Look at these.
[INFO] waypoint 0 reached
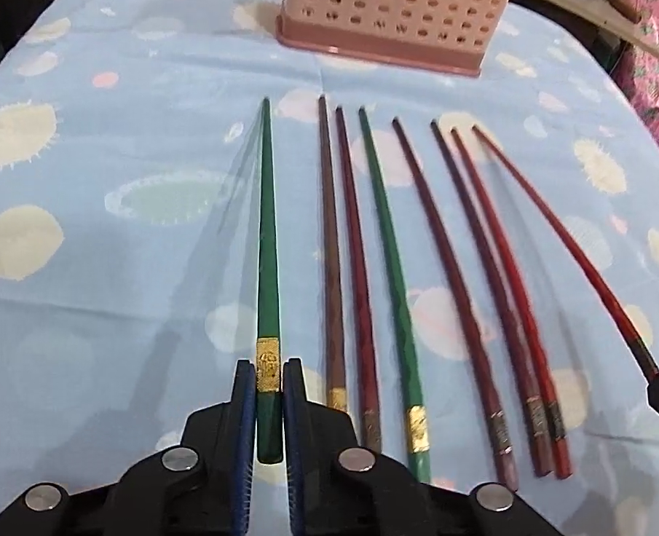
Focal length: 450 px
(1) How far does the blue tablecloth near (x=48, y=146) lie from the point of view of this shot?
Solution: Maybe 224 mm.
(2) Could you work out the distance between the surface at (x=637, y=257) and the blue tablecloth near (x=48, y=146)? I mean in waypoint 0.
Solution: It's about 419 mm.
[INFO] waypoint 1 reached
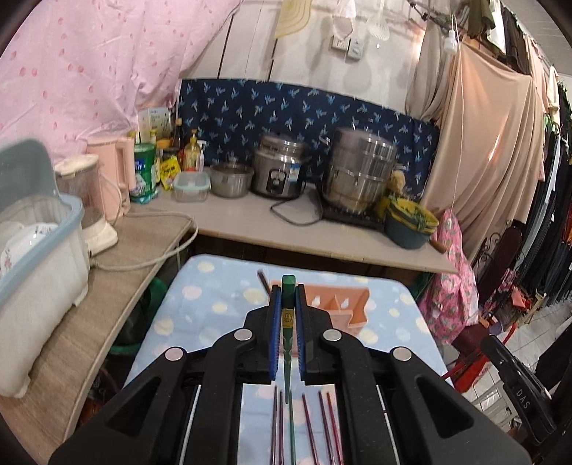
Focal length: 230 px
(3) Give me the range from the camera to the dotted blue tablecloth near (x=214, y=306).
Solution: 474 mm from the camera.
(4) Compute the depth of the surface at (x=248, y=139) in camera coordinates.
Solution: Its depth is about 1112 mm.
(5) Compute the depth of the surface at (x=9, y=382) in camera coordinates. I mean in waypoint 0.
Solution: Somewhere near 152 mm.
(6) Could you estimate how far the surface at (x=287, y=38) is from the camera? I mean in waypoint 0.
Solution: The surface at (x=287, y=38) sits about 328 mm away.
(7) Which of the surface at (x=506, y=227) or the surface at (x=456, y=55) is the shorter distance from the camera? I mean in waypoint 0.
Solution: The surface at (x=506, y=227) is nearer.
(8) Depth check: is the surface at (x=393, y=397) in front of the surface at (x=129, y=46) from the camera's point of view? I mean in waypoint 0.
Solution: yes
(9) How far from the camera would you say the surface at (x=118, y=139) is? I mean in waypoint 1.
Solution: Close to 464 mm.
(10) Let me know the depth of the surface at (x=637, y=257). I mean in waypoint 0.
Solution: Looks like 288 mm.
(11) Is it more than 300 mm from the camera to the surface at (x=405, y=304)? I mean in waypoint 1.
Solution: yes
